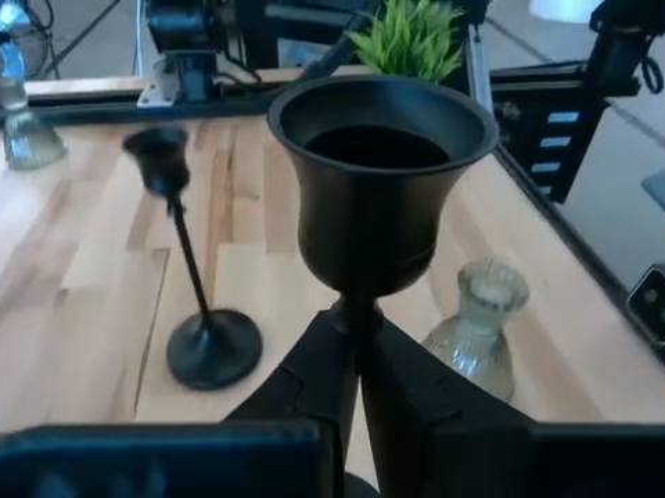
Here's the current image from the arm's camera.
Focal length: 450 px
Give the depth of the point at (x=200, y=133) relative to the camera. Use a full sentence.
The z-distance from the camera to the point at (x=200, y=133) is 580 mm.
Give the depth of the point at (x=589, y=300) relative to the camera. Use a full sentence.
The z-distance from the camera to the point at (x=589, y=300) is 367 mm.
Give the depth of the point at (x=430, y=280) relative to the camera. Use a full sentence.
The z-distance from the camera to the point at (x=430, y=280) is 382 mm.
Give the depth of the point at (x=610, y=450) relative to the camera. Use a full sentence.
The z-distance from the camera to the point at (x=610, y=450) is 37 mm.
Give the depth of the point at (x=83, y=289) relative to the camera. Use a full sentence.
The z-distance from the camera to the point at (x=83, y=289) is 362 mm.
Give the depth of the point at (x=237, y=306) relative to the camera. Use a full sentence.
The z-distance from the camera to the point at (x=237, y=306) is 353 mm.
